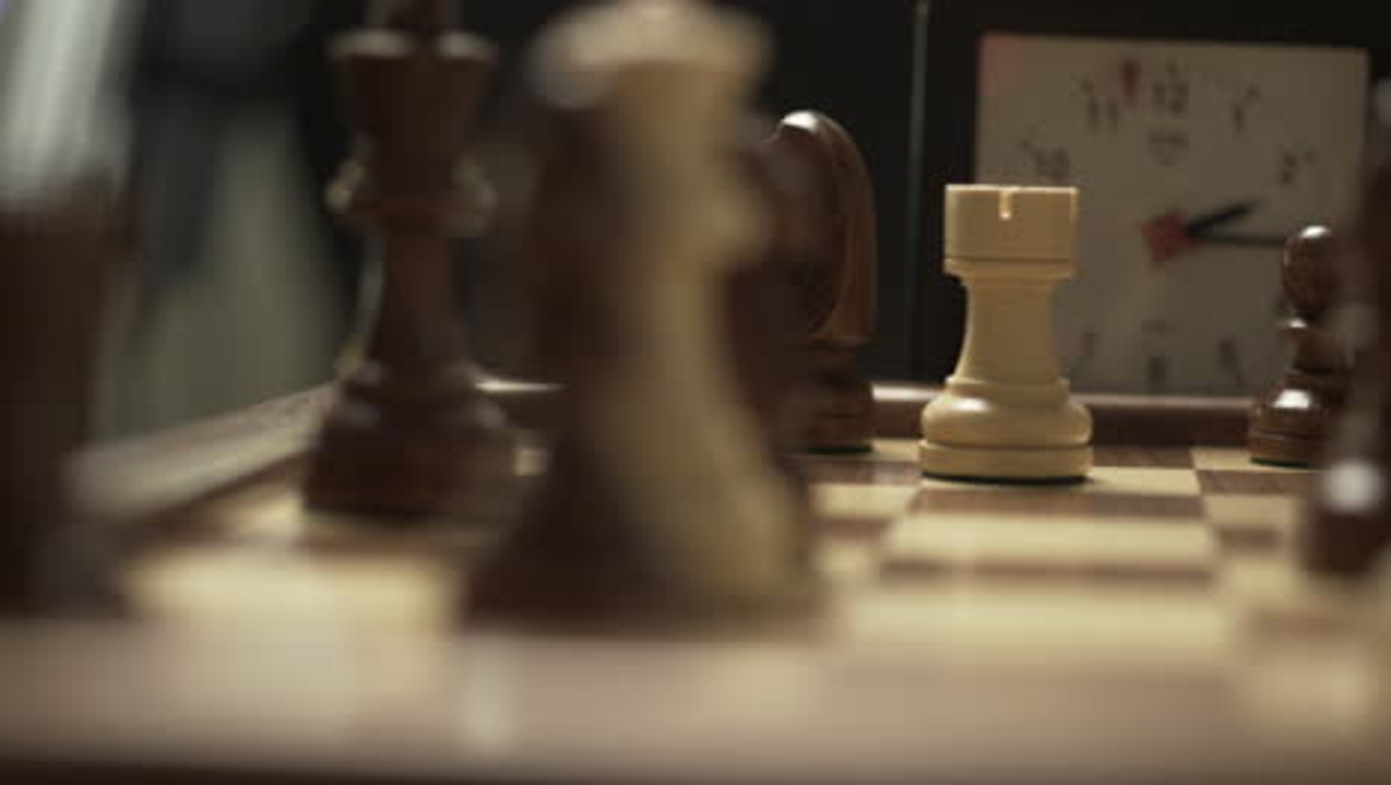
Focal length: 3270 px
Estimate the physical length of the chess piece base at x=414, y=453 from the picture. In centimeters, please. -> I'd put the chess piece base at x=414, y=453 at 3.2 cm.
So how far away from us is the chess piece base at x=414, y=453 in this picture? In centimeters, please. -> The chess piece base at x=414, y=453 sits about 52.2 cm away.
